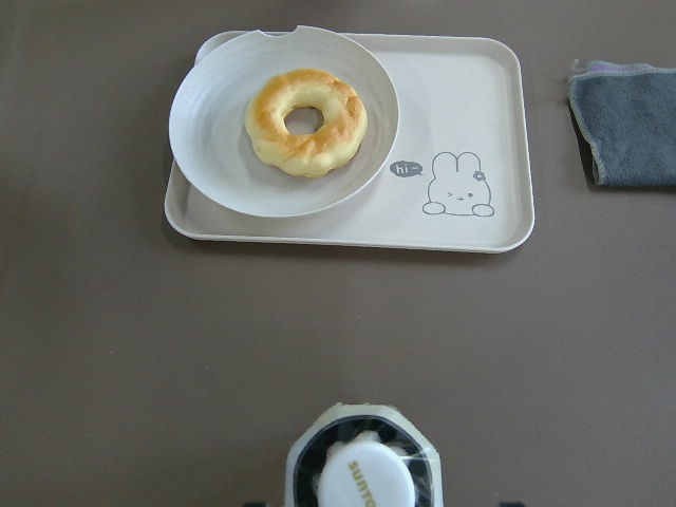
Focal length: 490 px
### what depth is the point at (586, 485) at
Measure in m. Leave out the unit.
0.335

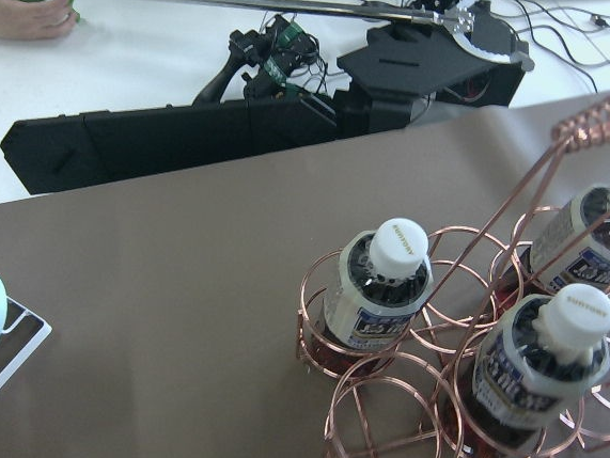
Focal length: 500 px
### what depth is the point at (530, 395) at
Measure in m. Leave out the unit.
0.285

